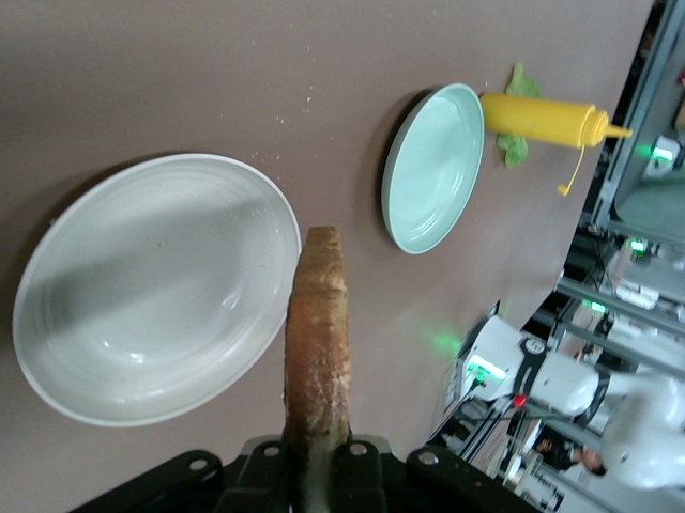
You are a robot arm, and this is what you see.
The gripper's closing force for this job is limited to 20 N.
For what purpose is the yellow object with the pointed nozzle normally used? It is normally used to squeeze out a condiment such as mustard.
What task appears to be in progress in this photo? A gripper appears to be holding a piece of bread while handling food near some dishes.
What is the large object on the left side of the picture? A white oval plate
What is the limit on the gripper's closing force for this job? 20 N
width of the plate at (118,321) in mm? Tell me briefly. Maybe 196 millimetres.
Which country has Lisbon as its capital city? Lisbon is the capital city of Portugal.
Who's closer to the camera, the plate at (118,321) or the slice at (317,343)? Tell me briefly. Closer: the slice
